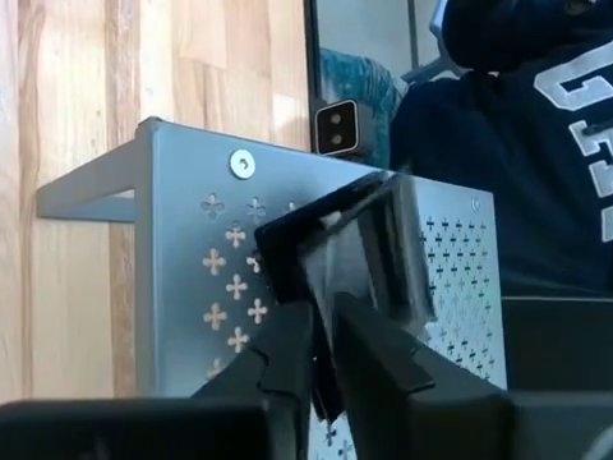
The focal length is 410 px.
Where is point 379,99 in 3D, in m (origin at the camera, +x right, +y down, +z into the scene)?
(0.132, -0.238, 0.763)

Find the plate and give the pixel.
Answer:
(342, 253)

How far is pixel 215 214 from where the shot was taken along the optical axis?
0.125 metres

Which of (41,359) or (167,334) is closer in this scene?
(167,334)

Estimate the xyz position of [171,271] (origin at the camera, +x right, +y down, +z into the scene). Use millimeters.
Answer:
(-38, 12, 114)

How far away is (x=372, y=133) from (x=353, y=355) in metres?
0.297

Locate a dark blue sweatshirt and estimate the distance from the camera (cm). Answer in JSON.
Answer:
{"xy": [558, 141], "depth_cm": 53.6}

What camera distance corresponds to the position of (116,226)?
25.2 cm

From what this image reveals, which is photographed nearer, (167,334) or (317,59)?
(167,334)

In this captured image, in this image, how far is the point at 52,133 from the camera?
22.8 centimetres

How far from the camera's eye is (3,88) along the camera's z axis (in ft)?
0.696

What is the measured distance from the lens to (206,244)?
0.122 meters

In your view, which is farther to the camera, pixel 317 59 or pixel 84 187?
pixel 317 59

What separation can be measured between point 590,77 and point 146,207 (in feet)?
1.970

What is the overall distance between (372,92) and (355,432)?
0.733 meters

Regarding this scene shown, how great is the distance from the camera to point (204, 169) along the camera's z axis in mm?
125

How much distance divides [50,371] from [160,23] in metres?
0.235

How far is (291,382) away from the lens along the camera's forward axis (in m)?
0.062

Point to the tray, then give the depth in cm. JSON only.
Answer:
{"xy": [187, 192], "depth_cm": 11.9}

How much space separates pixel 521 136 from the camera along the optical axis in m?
0.573
